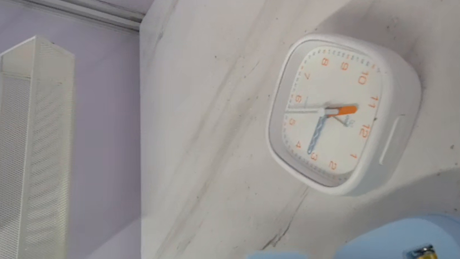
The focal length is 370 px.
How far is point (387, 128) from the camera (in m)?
0.211
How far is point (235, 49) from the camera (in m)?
0.424
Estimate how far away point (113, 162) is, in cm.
70.0
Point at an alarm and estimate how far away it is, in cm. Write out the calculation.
Location: (347, 89)
Endpoints: (273, 95), (409, 136)
Apparent span = √((409 − 273)² + (136 − 95)²) = 142 px
Real span ≈ 9.6 cm
Distance from the camera = focal length × real span ÷ apparent span = 370 × 9.6 ÷ 142 = 25.0 cm
